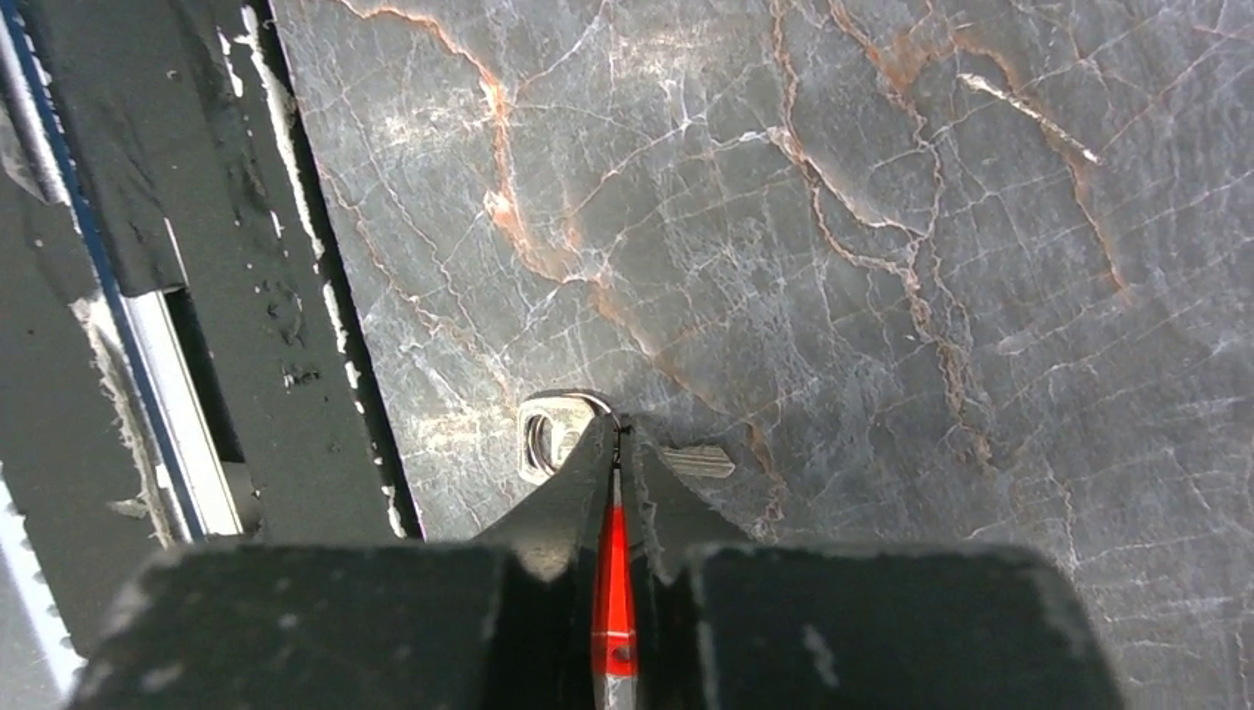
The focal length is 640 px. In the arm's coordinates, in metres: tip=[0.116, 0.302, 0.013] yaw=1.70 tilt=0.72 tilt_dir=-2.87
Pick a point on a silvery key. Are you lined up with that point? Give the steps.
Silvery key: pixel (549, 438)
Where the gripper would land, going straight down: (620, 420)
Gap right in the image: about -0.018 m
Gap up in the image: about -0.006 m
Image right, in the arm's axes = (cos(yaw), sin(yaw)) = (cos(1.70), sin(1.70)) = (-0.129, 0.992)
Image up, in the arm's axes = (-sin(yaw), cos(yaw)) = (-0.992, -0.129)
Move = gap right * image right + gap up * image up = -0.018 * (-0.129, 0.992) + (-0.006) * (-0.992, -0.129) = (0.008, -0.017) m
Goal = tip + move = (0.116, 0.302) + (0.008, -0.017) = (0.124, 0.285) m
Length of the move = sqrt(0.008^2 + (-0.017)^2) = 0.019 m
Lined up (within 0.02 m)? 0.019 < 0.02, so yes
